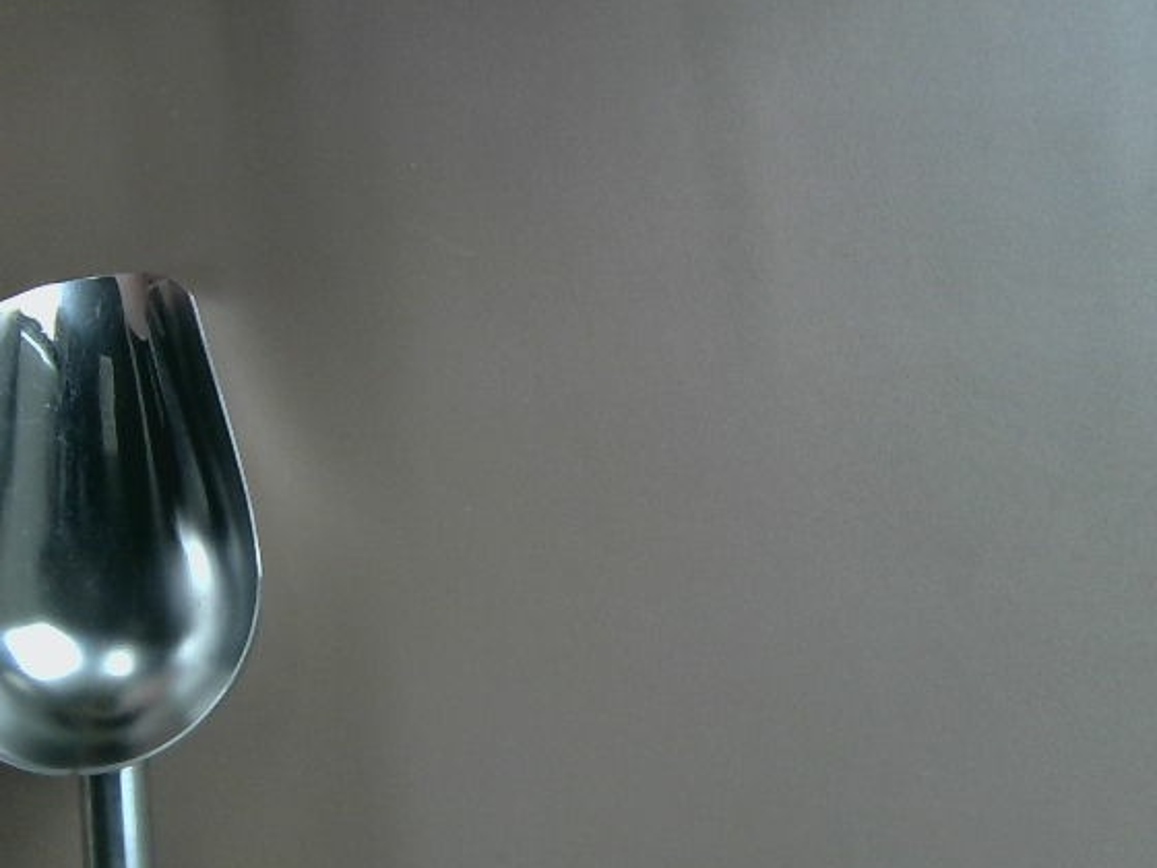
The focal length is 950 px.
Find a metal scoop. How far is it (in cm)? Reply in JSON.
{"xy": [94, 575], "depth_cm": 28.8}
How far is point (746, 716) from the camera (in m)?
0.313
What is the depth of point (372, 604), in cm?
31.2
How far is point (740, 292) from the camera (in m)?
0.315
